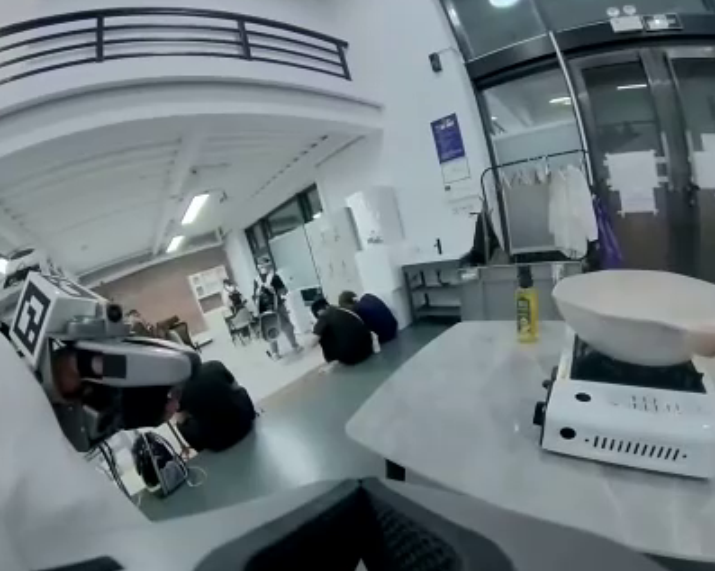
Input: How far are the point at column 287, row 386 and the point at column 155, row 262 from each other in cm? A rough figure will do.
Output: That's roughly 460 centimetres.
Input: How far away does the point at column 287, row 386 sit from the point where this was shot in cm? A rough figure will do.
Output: About 244 centimetres from the camera.
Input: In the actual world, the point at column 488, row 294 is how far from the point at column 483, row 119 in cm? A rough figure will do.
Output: 185 centimetres
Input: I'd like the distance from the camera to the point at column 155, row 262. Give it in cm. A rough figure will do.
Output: Approximately 503 centimetres.
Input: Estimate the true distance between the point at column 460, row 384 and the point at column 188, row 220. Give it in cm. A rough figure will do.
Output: The distance is about 453 centimetres.
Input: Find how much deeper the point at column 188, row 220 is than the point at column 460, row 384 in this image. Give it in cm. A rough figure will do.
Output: The point at column 188, row 220 is 333 centimetres farther back.
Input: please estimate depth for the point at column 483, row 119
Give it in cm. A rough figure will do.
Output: Somewhere near 261 centimetres.
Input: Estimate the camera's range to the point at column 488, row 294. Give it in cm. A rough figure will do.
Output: 237 centimetres from the camera.
